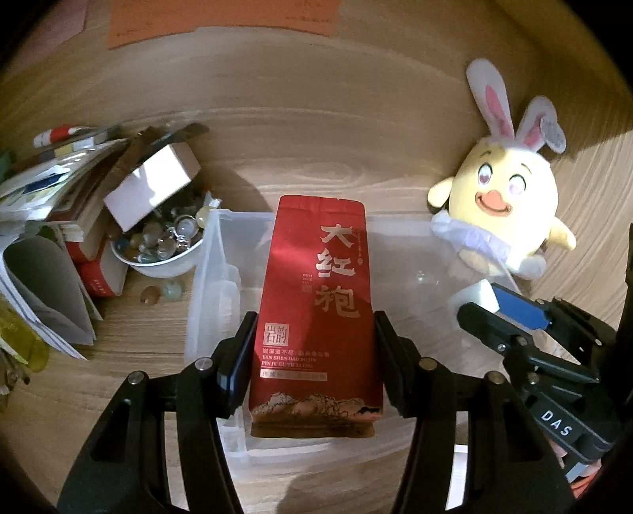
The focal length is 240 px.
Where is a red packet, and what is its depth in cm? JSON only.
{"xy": [315, 382], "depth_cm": 8.6}
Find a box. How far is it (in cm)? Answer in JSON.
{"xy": [174, 165], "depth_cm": 14.3}
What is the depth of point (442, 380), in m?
0.063
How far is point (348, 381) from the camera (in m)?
0.088
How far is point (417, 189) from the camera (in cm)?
31.7
